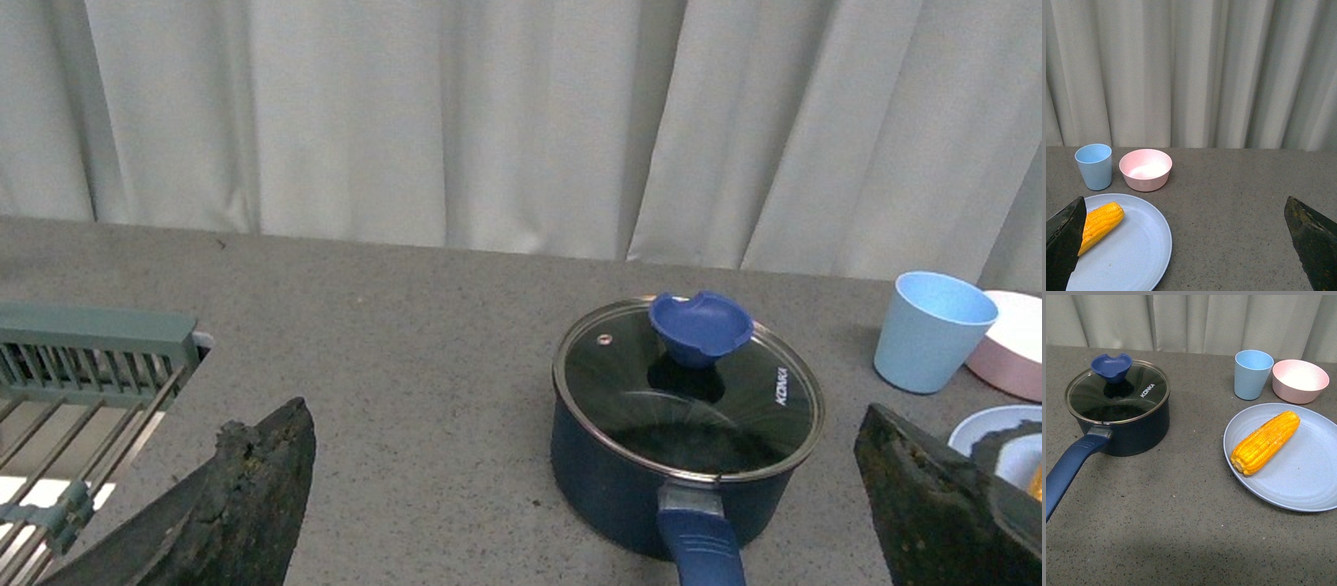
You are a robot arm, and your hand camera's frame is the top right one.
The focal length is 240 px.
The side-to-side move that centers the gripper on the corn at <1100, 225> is 11 centimeters left.
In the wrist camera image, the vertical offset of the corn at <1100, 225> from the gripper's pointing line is 24 centimeters down.
